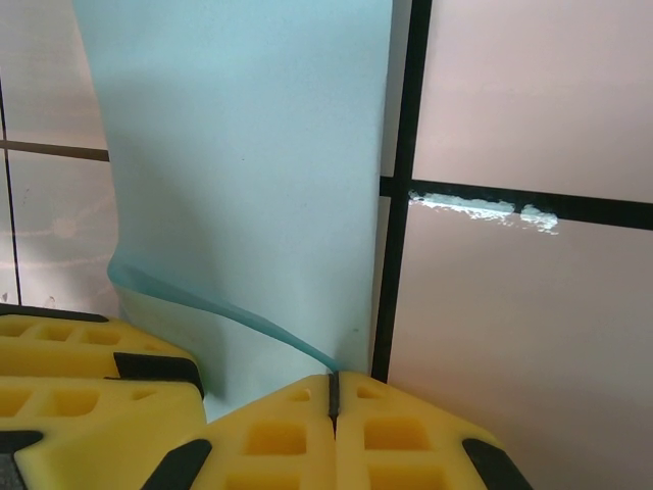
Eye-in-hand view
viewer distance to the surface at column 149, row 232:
13.0 centimetres
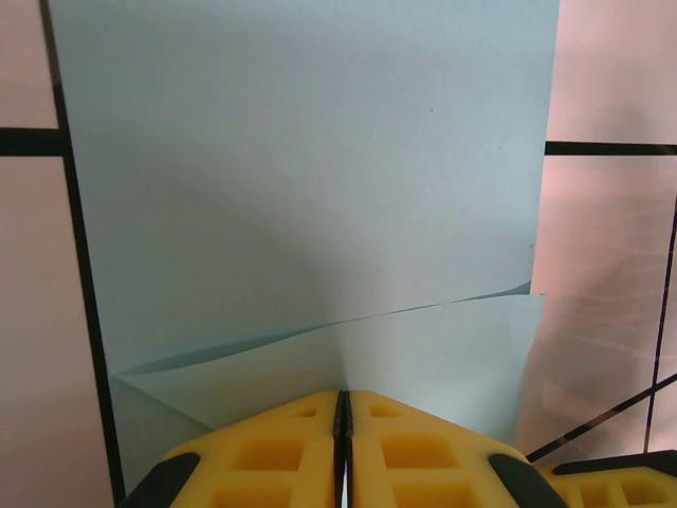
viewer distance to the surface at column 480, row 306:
11.4 centimetres
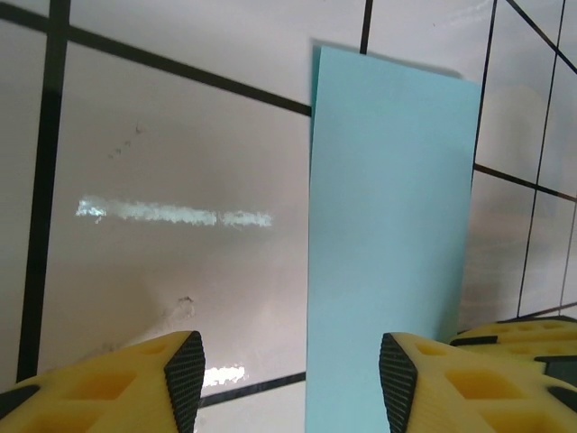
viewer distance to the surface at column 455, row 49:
18.0 centimetres
